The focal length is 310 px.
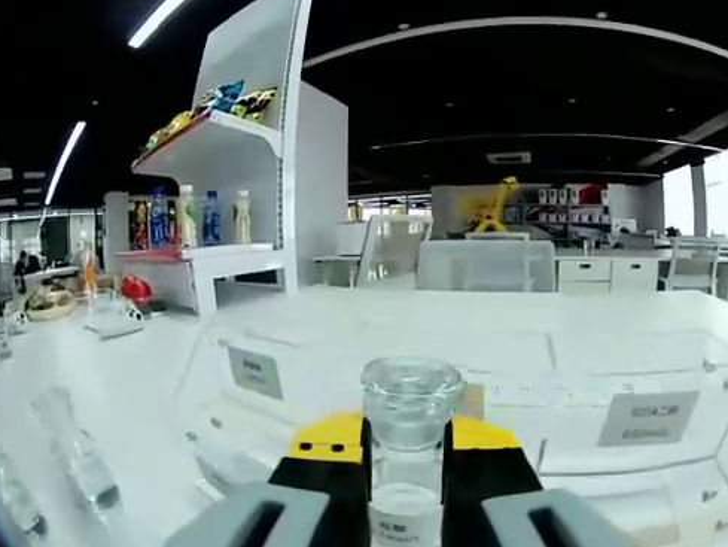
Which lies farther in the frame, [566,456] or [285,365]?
[285,365]

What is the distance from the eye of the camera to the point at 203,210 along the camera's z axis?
1079 mm

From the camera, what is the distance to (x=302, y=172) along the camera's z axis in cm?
297.7

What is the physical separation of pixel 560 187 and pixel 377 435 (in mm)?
6104

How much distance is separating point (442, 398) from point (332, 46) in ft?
10.826

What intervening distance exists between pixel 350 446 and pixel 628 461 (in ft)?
0.415

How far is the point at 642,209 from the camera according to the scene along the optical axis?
3.971m

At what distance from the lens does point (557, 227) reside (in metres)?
4.907

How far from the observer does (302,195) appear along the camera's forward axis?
2.984 m

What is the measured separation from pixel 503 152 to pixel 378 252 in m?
4.628

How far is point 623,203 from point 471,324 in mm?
5868

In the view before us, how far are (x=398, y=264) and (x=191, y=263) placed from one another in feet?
3.345

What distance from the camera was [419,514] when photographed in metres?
0.091

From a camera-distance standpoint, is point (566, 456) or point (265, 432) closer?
point (566, 456)

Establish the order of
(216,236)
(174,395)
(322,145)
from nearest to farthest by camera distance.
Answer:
(174,395)
(216,236)
(322,145)

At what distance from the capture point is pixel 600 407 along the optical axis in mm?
105

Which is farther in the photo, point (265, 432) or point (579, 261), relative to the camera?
point (579, 261)

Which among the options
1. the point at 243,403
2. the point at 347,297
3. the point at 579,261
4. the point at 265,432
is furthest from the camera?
the point at 579,261

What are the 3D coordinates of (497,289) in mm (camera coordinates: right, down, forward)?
(417, 53, 920)

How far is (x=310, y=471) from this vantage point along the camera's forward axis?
0.073 m

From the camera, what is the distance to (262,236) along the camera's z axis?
1016 millimetres

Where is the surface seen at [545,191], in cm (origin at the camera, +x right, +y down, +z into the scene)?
(330.5, -151.6, 495.3)

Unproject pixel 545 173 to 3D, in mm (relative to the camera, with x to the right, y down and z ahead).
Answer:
(3264, -1833, 4834)
